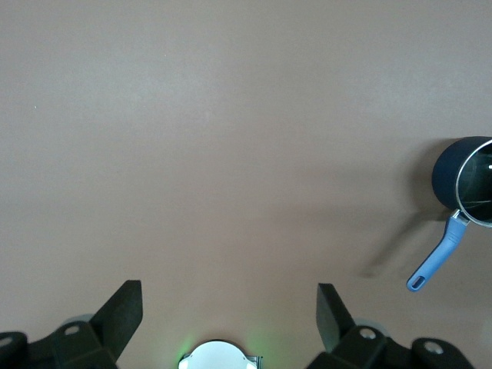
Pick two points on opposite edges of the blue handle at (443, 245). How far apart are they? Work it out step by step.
Real size: about 16.8 cm
Edges: (413, 291), (462, 218)
Apparent size = sqrt((462 - 413)^2 + (291 - 218)^2) = 88 px
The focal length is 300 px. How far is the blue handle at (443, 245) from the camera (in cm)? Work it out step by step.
Depth = focal length * real size / apparent size = 300 * 16.8 / 88 = 57.3 cm
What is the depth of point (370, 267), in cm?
66.6
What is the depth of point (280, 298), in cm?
68.4
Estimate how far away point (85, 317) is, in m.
0.694
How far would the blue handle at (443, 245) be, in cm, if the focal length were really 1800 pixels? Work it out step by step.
Depth = focal length * real size / apparent size = 1800 * 16.8 / 88 = 343.6 cm
